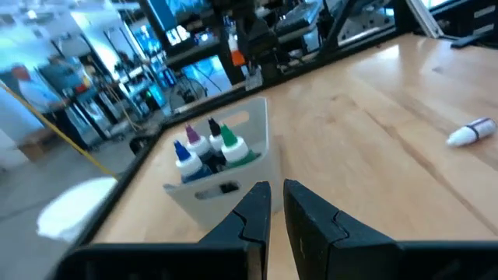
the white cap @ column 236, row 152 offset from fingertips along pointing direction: 0.151 m
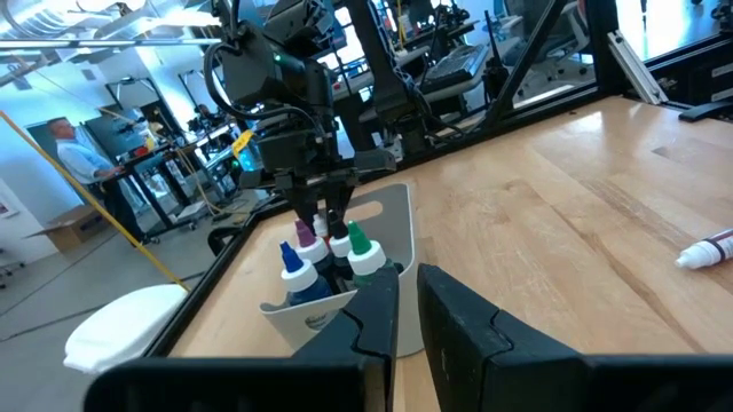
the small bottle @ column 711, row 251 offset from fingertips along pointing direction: 0.145 m
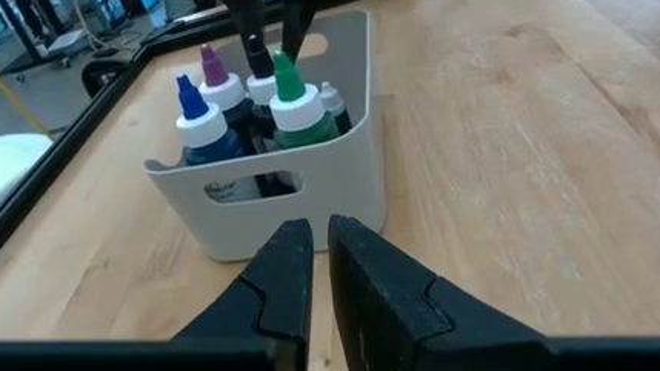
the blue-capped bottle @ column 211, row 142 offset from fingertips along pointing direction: 0.169 m
